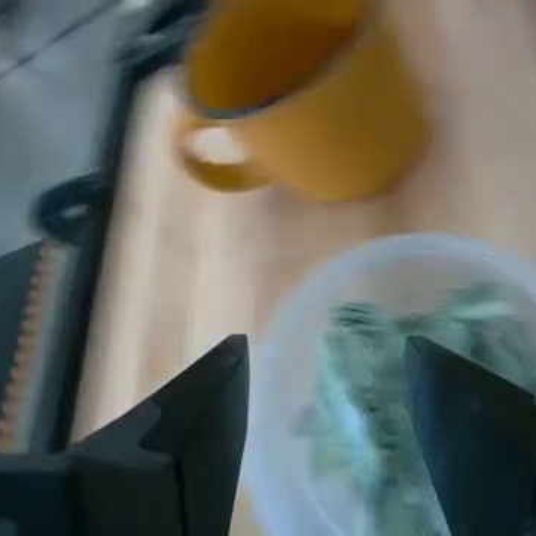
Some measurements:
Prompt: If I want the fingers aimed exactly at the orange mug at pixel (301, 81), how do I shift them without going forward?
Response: left by 4 millimetres; up by 62 millimetres

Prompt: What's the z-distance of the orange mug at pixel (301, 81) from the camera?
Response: approx. 192 millimetres

